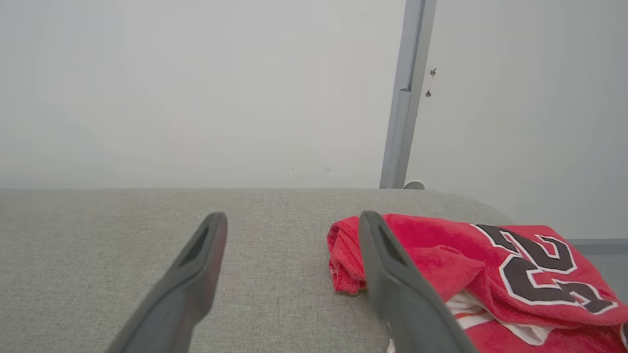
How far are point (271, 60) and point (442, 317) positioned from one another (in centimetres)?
49.2

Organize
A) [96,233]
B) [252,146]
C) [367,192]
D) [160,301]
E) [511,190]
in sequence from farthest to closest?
1. [511,190]
2. [252,146]
3. [367,192]
4. [96,233]
5. [160,301]

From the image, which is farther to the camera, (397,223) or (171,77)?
(171,77)

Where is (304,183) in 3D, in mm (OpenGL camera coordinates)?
(-19, -14, -609)

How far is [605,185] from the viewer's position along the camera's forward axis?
72.5cm

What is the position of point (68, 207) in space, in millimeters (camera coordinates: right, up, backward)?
(-293, -38, -360)

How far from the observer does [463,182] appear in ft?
2.266

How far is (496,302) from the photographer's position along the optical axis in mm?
245

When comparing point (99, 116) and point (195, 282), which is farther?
point (99, 116)

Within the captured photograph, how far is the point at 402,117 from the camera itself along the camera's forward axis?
1.952 feet

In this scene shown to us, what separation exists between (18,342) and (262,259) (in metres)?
0.190

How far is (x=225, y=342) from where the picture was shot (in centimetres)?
22.6

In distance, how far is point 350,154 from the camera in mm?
595

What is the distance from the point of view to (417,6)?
1.677 feet

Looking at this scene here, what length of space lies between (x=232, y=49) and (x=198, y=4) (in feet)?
0.260

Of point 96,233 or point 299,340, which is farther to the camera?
point 96,233

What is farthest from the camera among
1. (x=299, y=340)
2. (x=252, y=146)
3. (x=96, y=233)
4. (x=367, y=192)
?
(x=252, y=146)

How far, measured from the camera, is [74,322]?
226mm

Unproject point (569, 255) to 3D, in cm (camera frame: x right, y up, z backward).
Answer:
(21.6, -6.7, -29.1)

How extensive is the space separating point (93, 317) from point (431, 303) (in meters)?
0.260

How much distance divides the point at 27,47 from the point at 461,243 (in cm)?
63.4

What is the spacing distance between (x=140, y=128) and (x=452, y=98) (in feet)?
1.823

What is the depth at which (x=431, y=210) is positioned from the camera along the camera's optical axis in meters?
0.411
